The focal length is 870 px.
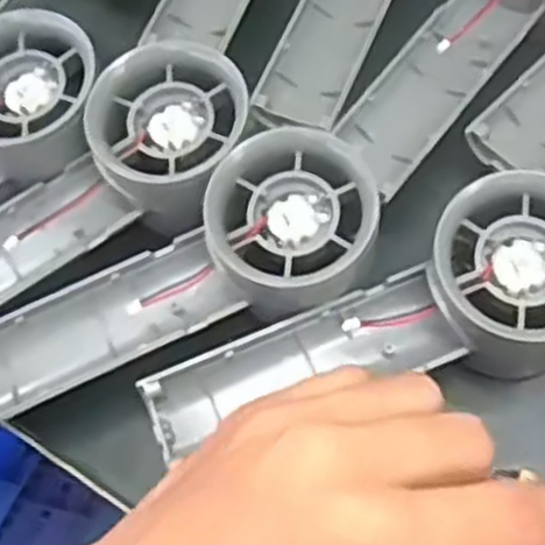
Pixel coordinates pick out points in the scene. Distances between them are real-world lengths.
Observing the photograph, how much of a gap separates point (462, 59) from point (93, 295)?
169mm

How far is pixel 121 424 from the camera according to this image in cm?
31.7

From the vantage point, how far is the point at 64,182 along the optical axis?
0.326m

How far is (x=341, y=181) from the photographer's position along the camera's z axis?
293 mm

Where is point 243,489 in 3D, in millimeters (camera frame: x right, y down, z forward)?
(-6, 51, 210)

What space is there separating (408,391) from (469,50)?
16.2 centimetres

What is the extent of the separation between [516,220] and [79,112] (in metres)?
0.156

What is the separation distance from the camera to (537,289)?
278mm

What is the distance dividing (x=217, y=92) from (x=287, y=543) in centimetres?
17.0

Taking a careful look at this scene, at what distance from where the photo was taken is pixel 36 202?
325 millimetres

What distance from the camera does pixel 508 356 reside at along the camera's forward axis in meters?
0.313

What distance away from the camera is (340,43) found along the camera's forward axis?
34.6cm

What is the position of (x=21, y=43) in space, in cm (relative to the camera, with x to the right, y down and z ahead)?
(-9.4, -8.6, 32.4)

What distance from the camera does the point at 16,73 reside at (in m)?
0.325

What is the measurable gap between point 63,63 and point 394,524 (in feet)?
0.690

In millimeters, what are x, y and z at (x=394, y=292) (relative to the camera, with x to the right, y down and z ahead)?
(42, 7, 300)

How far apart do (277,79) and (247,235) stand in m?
0.077

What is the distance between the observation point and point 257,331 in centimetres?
29.8
